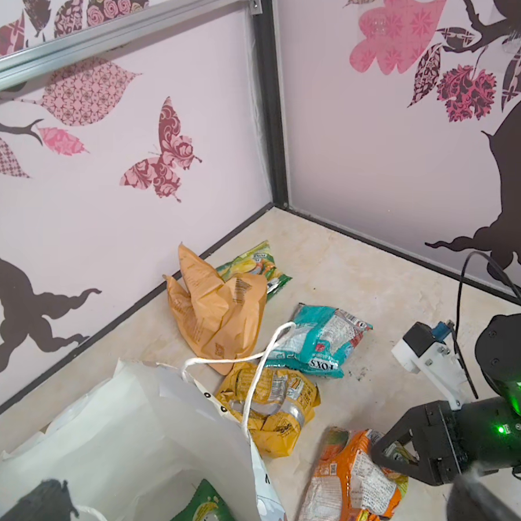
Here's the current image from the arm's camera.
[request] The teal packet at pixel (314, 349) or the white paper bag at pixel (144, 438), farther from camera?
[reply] teal packet
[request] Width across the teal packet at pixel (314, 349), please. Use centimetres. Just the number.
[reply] 9
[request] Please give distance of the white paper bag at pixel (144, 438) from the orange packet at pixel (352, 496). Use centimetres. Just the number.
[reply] 23
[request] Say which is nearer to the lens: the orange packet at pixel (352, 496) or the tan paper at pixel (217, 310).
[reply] orange packet
